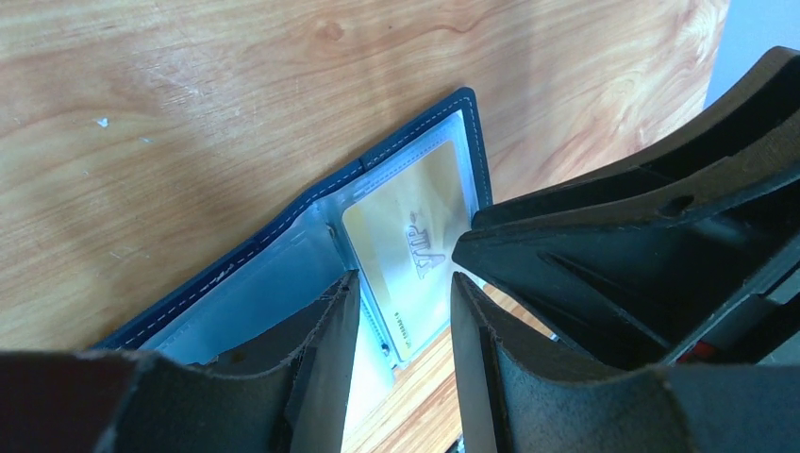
**camera to the beige credit card seen at (407, 222) distance pls
[cm] A rough figure will do. Digits only.**
16

